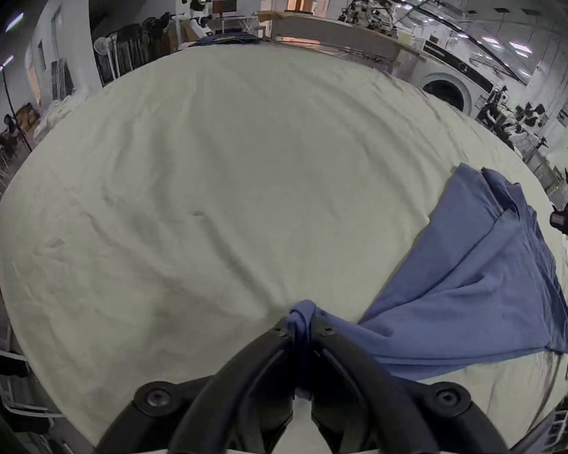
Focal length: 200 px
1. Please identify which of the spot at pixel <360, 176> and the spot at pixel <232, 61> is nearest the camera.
Comparing how far the spot at pixel <360, 176> and the spot at pixel <232, 61> are from the camera, the nearer is the spot at pixel <360, 176>.
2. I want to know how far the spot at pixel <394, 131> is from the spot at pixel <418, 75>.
The real-world distance between the spot at pixel <394, 131> and the spot at pixel <418, 75> is approximately 48.5 in.
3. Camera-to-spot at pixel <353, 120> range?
Seen from the camera, the spot at pixel <353, 120> lies at a depth of 9.7 in.
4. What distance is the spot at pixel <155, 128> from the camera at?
Along the camera's viewing axis, the spot at pixel <155, 128> is 7.8 in out.
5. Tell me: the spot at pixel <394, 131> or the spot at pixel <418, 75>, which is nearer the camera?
In the comparison between the spot at pixel <394, 131> and the spot at pixel <418, 75>, the closer to the camera is the spot at pixel <394, 131>.
